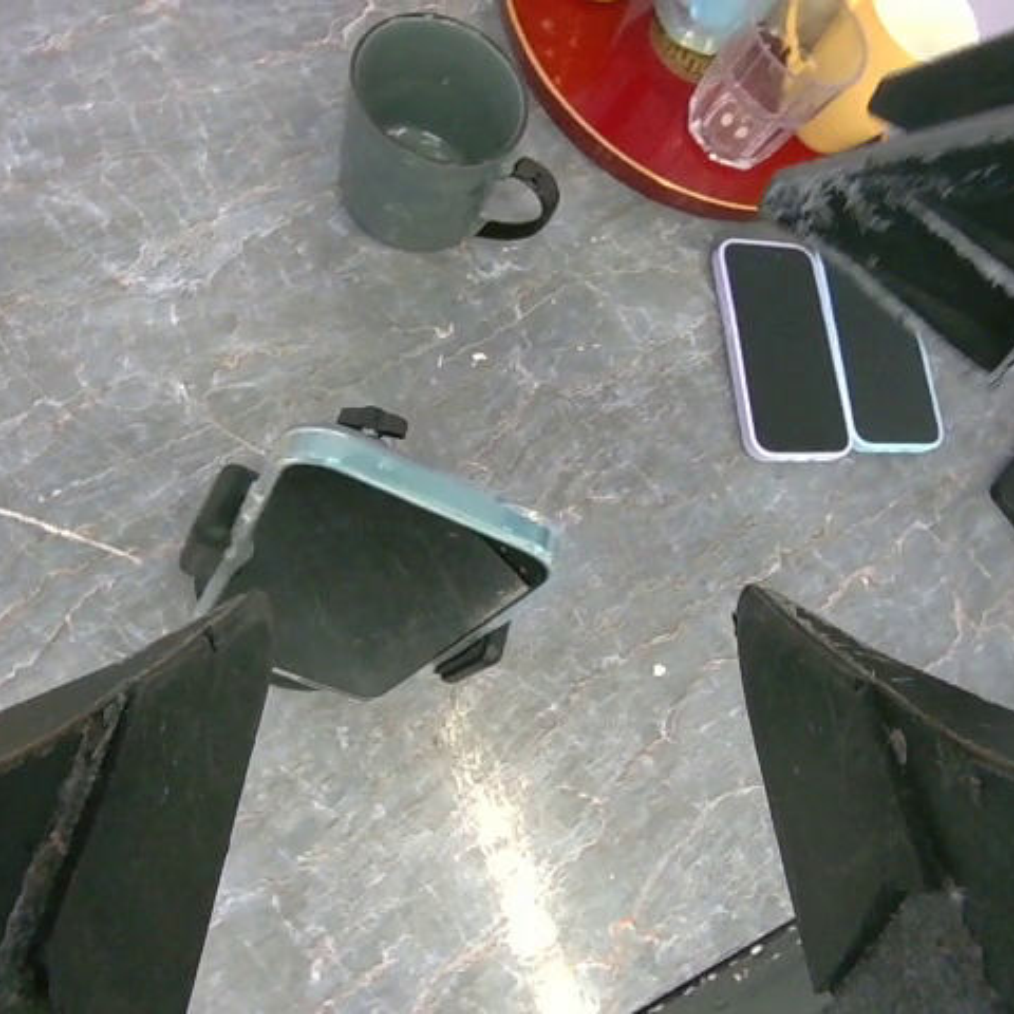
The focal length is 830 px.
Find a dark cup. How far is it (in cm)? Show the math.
Location: (438, 106)
Edge pixels: (343, 142), (525, 119)
Size in the image = sqrt((525 - 343)^2 + (142 - 119)^2) = 183 px
Real size ≈ 9.4 cm
Distance from the camera = focal length * real size / size in the image = 830 * 9.4 / 183 = 42.6 cm
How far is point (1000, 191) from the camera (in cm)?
19.0
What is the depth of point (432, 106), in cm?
46.6
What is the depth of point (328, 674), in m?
0.290
